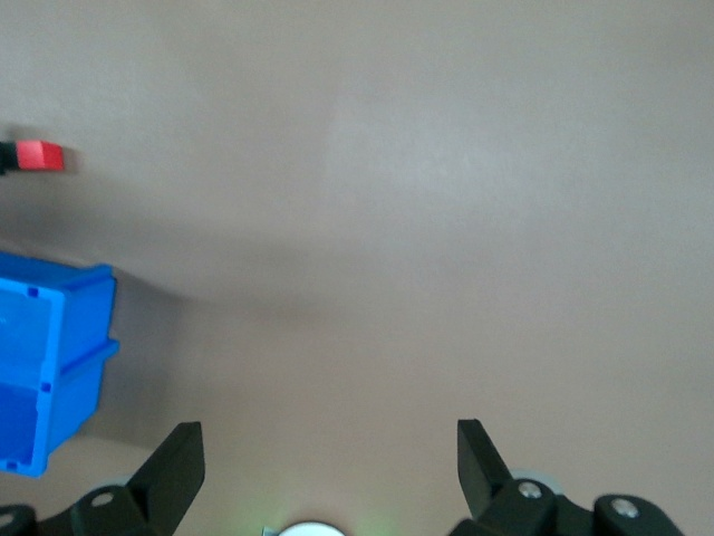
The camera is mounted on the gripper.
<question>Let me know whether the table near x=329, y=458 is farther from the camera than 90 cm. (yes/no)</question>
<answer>No.</answer>
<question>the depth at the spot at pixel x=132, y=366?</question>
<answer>68 cm.</answer>
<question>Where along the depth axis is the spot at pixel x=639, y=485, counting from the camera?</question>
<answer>70 cm.</answer>
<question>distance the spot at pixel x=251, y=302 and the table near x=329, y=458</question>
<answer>29 cm.</answer>
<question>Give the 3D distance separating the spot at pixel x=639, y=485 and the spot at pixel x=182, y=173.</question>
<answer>87 cm.</answer>
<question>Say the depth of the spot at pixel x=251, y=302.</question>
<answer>66 cm.</answer>
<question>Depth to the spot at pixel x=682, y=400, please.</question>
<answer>67 cm.</answer>
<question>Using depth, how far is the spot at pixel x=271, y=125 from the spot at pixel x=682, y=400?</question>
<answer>76 cm.</answer>
